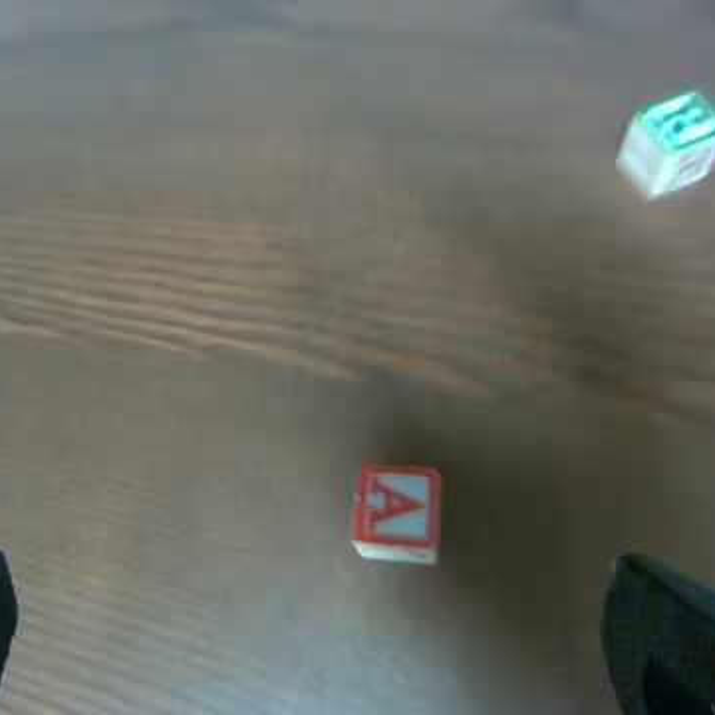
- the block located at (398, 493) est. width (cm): 3.0
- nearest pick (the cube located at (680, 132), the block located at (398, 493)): block
